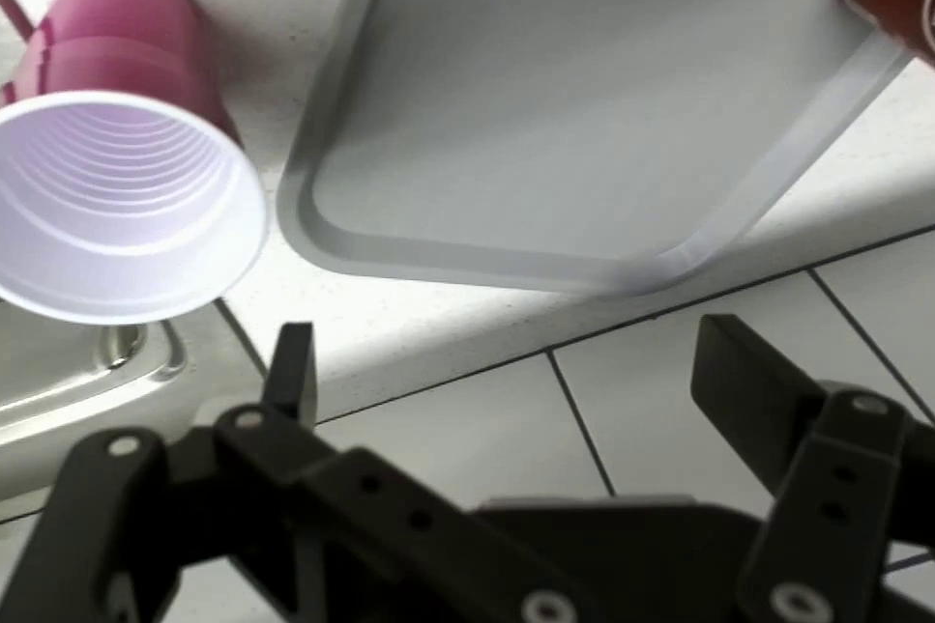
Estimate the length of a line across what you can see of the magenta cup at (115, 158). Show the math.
Physical size ~ 8.6 cm
Edge pixels: (7, 84), (256, 256)
Size in pixels = sqrt((256 - 7)**2 + (256 - 84)**2) = 303 px
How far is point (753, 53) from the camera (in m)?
0.363
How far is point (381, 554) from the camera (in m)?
0.081
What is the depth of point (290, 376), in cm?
13.2
